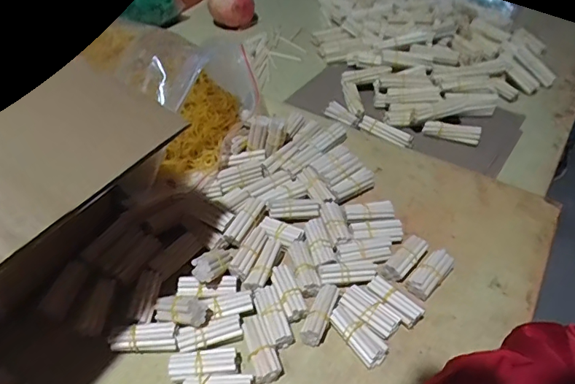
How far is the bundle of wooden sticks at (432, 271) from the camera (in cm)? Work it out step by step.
Edge pixels: (448, 252), (412, 293)
Physical size ~ 5.0 cm
Size in the image = sqrt((448 - 412)**2 + (293 - 252)**2) = 55 px
Focal length ~ 470 px
Distance = focal length * physical size / size in the image = 470 * 5.0 / 55 = 42.7 cm
